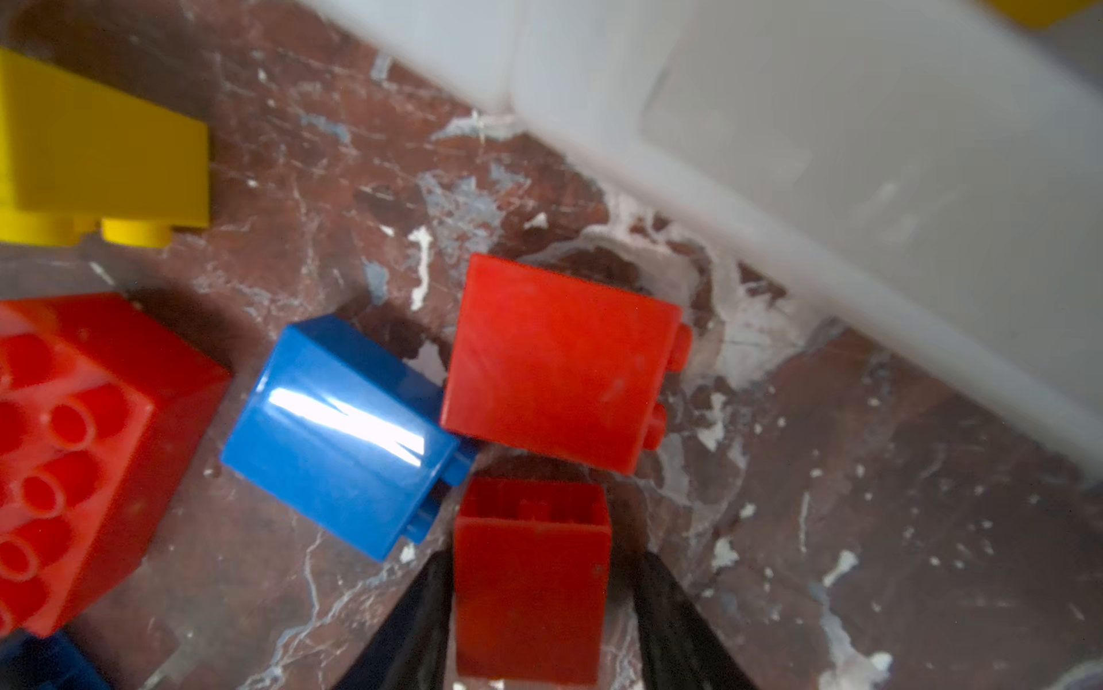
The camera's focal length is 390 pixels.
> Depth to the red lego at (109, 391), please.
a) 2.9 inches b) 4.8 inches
a
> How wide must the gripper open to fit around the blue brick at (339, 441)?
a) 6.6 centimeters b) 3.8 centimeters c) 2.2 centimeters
b
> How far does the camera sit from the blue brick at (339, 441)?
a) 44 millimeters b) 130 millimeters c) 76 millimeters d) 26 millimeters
c
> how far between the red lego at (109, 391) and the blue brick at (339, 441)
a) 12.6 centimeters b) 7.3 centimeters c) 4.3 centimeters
c
